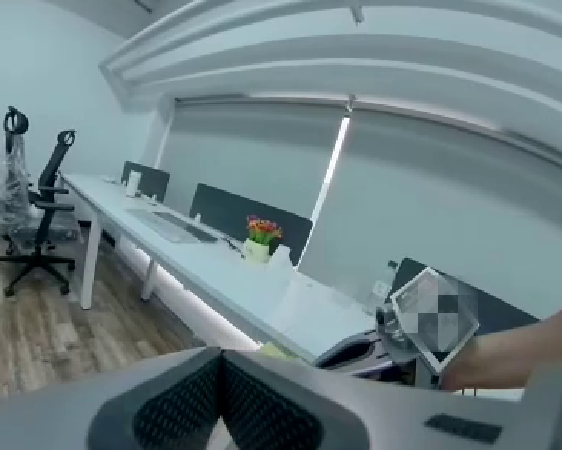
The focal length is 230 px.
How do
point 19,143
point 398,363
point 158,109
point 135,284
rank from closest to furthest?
point 398,363, point 19,143, point 135,284, point 158,109

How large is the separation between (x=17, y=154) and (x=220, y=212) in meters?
1.342

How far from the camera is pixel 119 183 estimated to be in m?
1.877

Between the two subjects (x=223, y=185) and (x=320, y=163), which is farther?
(x=223, y=185)

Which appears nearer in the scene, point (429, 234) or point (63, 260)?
point (429, 234)

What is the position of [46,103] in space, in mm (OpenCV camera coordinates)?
(-2347, -1372, 1504)

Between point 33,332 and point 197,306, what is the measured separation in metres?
1.156

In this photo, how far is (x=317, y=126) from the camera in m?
1.467

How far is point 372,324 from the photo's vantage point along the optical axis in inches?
30.27

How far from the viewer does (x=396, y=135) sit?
1255 millimetres

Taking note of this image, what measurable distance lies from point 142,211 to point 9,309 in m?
1.039

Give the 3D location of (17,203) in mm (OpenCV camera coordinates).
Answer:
(-1478, -155, 795)

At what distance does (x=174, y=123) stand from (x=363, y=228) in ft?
6.812

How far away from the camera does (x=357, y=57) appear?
1.197 meters

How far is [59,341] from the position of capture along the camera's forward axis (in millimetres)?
766

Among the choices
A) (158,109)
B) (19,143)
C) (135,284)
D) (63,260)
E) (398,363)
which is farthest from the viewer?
(158,109)

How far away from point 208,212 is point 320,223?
673 mm

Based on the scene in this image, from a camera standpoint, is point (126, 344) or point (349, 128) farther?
point (349, 128)

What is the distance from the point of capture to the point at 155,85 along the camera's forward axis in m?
2.096

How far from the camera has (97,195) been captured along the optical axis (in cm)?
112.8

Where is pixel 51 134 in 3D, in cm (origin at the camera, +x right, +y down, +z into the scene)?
(-238.5, -105.7, 164.5)

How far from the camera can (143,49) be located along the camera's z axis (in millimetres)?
1676

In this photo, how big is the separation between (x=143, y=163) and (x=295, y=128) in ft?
5.187
